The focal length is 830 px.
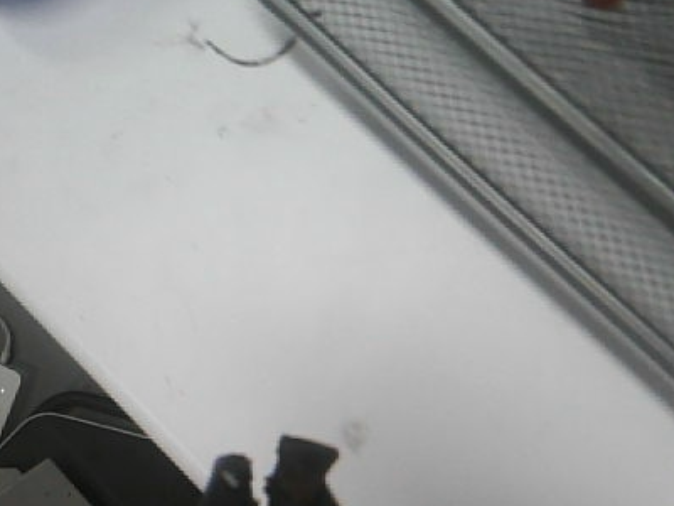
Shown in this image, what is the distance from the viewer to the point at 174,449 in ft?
0.905

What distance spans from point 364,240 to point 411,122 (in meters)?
0.040

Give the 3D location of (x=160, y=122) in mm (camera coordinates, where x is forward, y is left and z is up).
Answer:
(291, 62, 46)

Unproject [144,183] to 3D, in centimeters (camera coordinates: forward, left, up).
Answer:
(28.9, 6.8, 2.5)

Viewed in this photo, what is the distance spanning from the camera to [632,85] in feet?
0.886

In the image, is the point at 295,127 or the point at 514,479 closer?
the point at 514,479

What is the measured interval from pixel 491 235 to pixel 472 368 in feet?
0.140

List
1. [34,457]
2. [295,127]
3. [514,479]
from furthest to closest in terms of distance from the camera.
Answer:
[34,457], [295,127], [514,479]

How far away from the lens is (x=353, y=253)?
275 millimetres

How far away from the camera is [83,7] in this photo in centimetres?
29.9

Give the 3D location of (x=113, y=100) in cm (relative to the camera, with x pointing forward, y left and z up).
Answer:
(29.4, 8.0, 5.5)

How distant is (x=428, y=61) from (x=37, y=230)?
0.485ft

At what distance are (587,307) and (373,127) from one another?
3.49 inches

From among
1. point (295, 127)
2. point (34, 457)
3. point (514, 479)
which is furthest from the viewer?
point (34, 457)

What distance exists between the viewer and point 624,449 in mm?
259

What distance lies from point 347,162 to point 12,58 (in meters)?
0.131

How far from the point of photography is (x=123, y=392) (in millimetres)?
280

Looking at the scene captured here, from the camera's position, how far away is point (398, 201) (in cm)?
27.5

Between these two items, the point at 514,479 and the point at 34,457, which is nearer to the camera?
the point at 514,479

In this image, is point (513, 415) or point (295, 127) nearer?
point (513, 415)

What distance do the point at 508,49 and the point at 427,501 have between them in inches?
5.73

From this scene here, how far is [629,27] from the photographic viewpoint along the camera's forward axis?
27.2 cm

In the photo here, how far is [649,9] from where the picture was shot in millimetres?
272
